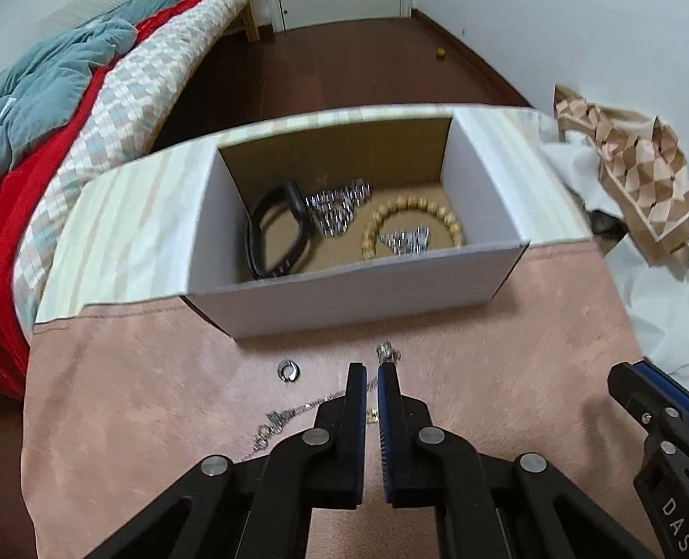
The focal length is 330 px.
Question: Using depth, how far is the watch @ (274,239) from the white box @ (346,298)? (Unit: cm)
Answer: 10.2 cm

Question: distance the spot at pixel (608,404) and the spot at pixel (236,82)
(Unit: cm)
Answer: 173.9 cm

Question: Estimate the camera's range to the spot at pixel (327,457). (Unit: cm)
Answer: 7.0 cm

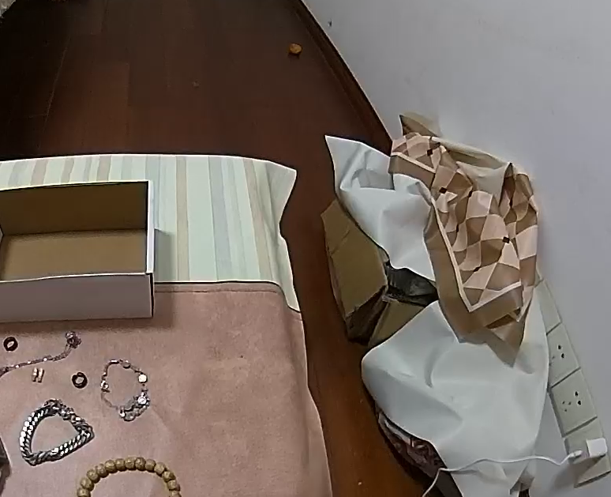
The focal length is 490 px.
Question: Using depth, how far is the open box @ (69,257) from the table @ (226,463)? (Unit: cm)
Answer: 27.2 cm

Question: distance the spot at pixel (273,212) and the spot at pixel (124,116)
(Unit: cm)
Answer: 99.0 cm

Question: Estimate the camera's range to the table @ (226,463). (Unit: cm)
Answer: 37.7 cm

